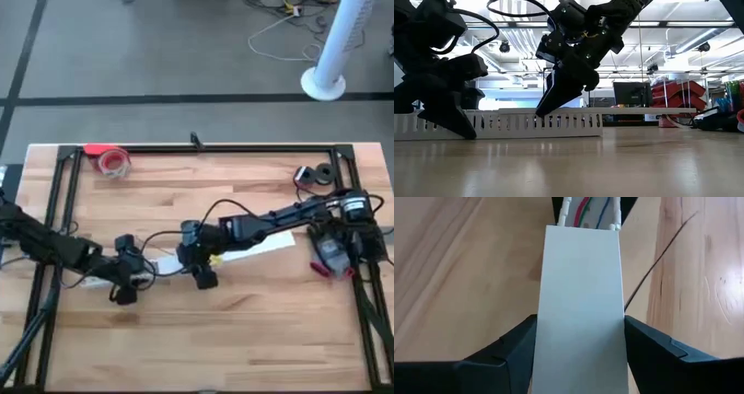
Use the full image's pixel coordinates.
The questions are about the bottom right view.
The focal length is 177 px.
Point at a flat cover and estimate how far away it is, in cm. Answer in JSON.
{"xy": [580, 301], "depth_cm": 9.3}
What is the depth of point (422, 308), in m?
0.141
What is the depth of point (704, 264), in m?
0.175
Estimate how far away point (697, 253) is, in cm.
17.8
